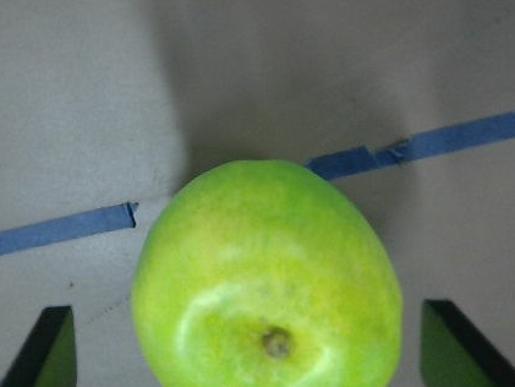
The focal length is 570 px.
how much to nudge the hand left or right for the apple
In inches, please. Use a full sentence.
The sideways correction needed to align the end effector with the apple is 0.2 inches right.
